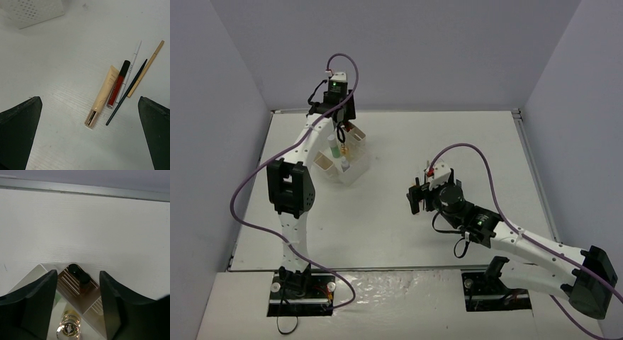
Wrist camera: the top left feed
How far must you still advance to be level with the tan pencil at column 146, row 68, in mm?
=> 152
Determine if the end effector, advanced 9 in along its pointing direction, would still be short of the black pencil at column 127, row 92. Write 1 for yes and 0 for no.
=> 0
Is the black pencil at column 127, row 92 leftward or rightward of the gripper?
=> right
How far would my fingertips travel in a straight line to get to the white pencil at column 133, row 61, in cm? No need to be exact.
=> 22
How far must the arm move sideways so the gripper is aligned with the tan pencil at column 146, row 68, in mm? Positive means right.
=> 116
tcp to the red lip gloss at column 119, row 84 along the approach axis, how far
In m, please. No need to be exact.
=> 0.12
